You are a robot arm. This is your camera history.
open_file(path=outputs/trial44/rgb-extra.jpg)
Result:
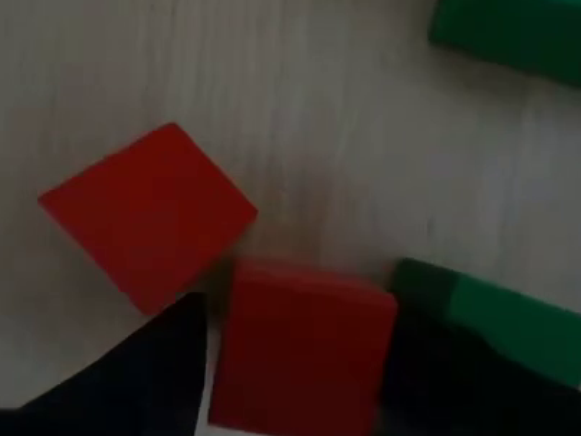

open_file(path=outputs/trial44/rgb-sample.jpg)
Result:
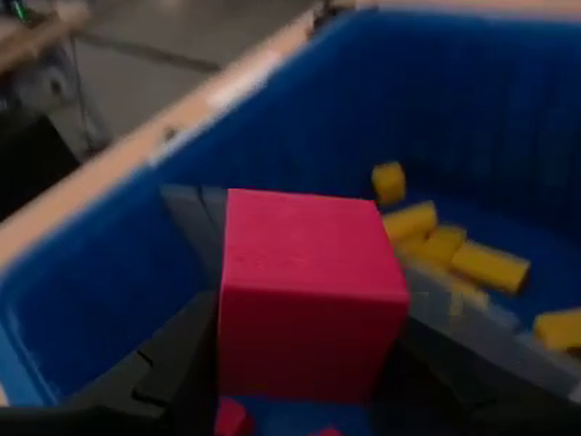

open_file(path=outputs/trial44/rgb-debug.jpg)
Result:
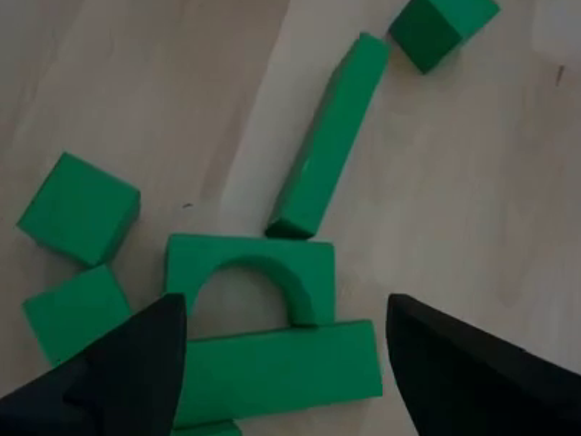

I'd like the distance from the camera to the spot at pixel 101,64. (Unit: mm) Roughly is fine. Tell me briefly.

Estimated at 191 millimetres.

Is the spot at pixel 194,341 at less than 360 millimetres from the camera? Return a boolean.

True

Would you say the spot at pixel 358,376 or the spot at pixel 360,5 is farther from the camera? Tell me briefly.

The spot at pixel 360,5 is more distant.

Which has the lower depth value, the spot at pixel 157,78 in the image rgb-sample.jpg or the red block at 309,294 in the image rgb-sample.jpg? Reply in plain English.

Should be the red block at 309,294 in the image rgb-sample.jpg.

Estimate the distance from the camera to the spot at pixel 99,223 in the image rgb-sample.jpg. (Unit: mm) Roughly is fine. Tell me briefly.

About 328 millimetres.

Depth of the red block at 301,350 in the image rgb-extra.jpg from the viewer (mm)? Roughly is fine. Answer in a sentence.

The camera is 83 millimetres from the red block at 301,350 in the image rgb-extra.jpg.

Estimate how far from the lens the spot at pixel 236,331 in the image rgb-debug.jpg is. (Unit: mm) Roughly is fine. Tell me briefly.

Roughly 181 millimetres.

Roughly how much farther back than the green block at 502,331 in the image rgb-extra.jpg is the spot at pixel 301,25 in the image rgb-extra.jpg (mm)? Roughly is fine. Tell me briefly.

Estimated 20 millimetres.

